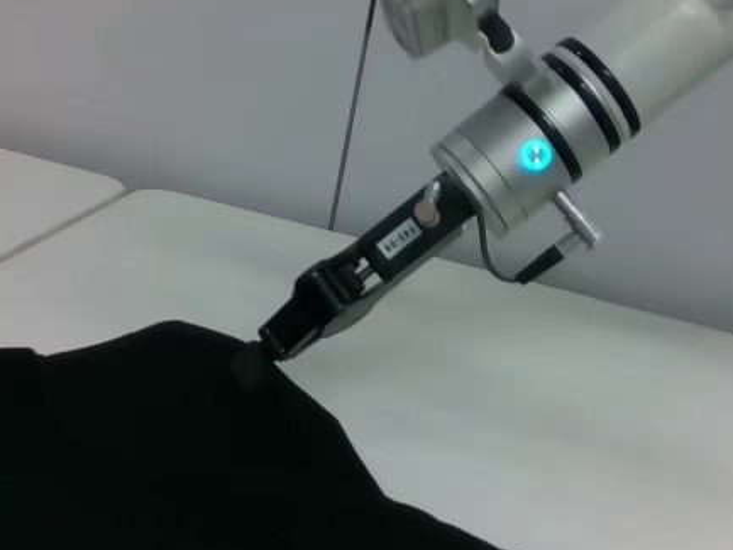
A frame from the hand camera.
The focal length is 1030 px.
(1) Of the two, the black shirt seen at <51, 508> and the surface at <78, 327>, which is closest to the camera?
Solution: black shirt seen at <51, 508>
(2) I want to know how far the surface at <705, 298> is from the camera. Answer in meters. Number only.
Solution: 0.829
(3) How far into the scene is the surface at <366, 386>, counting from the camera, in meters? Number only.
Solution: 0.590
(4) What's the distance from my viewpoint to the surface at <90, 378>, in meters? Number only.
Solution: 0.518
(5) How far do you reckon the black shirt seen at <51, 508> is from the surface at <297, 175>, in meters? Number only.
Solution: 0.481
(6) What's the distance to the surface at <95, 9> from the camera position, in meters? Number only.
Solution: 0.835
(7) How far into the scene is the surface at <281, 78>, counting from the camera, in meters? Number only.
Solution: 0.829
